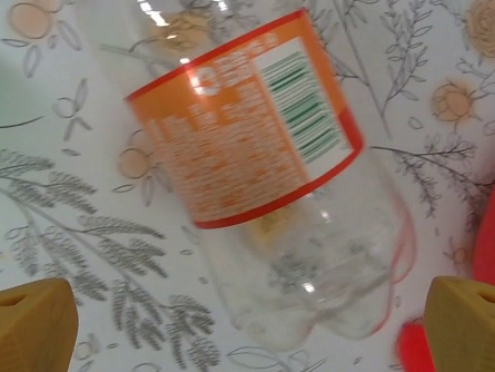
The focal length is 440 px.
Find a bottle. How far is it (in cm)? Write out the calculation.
Location: (194, 18)
Edges: (149, 135), (324, 54)
Apparent size = sqrt((324 - 149)^2 + (135 - 54)^2) = 193 px
Real size: about 5.0 cm
Depth = focal length * real size / apparent size = 440 * 5.0 / 193 = 11.4 cm
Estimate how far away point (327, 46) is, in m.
0.171
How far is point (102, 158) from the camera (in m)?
0.151
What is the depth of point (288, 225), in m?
0.110
